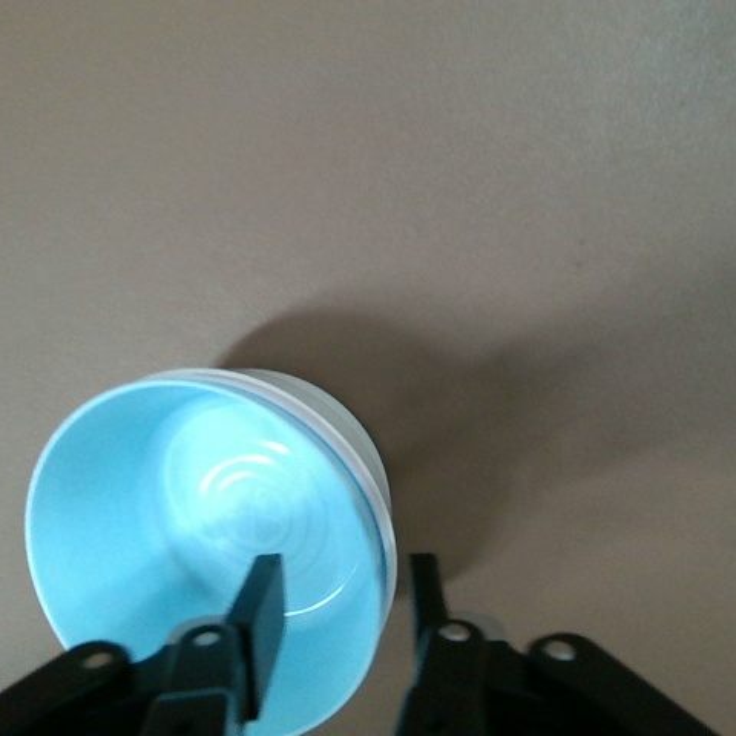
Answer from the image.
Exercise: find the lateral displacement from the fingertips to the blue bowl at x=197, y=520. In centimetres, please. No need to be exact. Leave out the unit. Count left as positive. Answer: +6
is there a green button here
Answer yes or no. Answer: No
